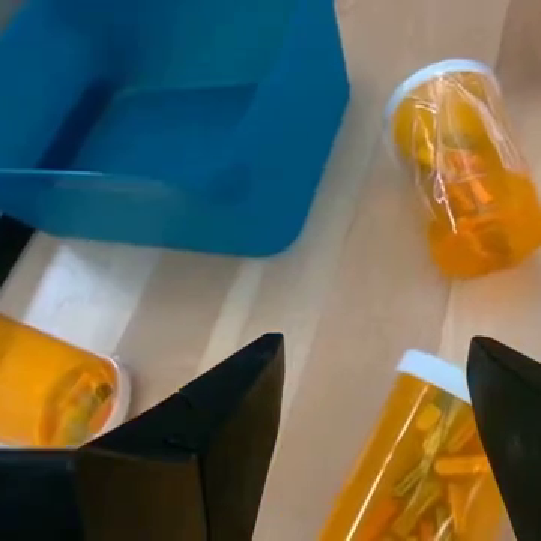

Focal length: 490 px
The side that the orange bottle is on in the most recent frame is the right.
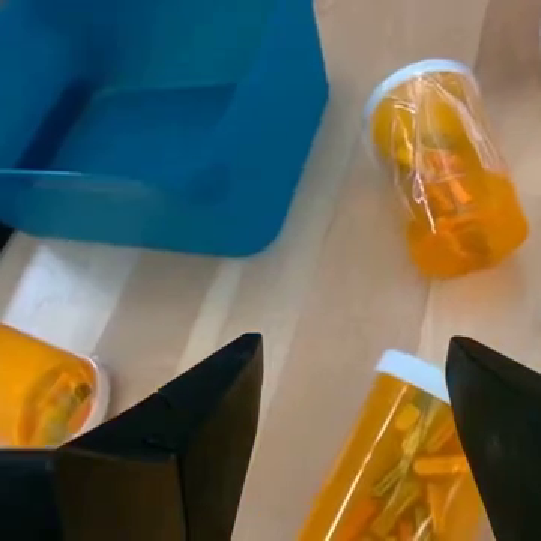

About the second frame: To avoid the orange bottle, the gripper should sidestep left.
